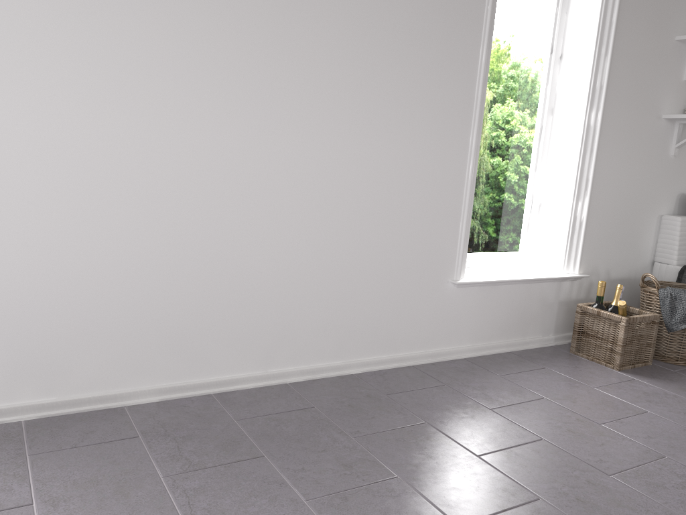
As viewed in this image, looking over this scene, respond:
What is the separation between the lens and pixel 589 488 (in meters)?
1.72

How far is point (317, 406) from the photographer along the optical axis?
6.97ft

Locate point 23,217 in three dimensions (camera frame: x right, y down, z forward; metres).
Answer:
(-0.95, -0.12, 1.76)

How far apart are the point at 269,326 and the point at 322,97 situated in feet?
2.87

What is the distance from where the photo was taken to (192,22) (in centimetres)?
190

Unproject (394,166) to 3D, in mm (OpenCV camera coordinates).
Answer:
(208, -368, 2408)

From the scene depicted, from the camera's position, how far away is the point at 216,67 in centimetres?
197

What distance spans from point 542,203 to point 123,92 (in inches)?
88.7

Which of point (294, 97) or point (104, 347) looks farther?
point (294, 97)

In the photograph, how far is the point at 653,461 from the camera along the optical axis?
1925 millimetres

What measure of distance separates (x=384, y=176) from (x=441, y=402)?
0.91 m

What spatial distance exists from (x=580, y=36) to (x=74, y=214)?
2539mm

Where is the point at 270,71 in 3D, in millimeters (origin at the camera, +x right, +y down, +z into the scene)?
(-251, -647, 2067)

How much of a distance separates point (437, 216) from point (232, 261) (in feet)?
3.08

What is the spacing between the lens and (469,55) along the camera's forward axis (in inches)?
98.4

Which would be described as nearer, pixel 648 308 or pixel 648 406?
pixel 648 406

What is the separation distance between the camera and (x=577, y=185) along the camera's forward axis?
3.05 m

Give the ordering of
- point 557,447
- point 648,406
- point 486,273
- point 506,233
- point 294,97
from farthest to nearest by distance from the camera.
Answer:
point 506,233, point 486,273, point 648,406, point 294,97, point 557,447

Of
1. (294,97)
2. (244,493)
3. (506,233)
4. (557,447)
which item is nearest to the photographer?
(244,493)

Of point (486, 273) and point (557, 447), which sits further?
point (486, 273)

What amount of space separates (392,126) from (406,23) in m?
0.39

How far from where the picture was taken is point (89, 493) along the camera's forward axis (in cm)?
150

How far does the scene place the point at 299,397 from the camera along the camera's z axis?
2.19m
